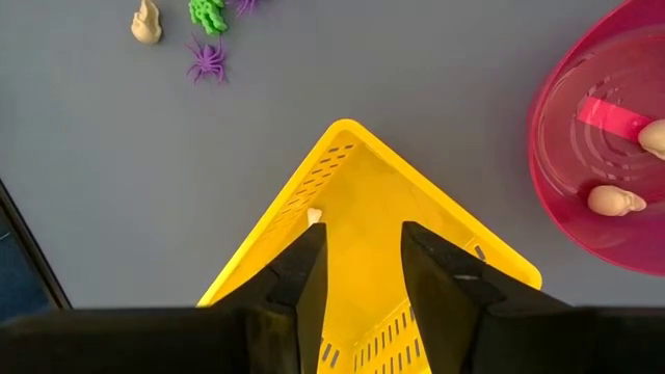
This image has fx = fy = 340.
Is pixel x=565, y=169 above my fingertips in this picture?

Yes.

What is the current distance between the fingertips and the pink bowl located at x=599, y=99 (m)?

0.15 m, roughly.

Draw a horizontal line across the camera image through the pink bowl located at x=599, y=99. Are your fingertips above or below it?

In the camera image, the fingertips are below the pink bowl located at x=599, y=99.

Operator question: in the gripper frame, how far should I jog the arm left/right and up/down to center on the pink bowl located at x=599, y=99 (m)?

The gripper should go 0.12 m to the right and 0.04 m up.

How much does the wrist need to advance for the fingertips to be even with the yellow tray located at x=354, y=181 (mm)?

98 mm.

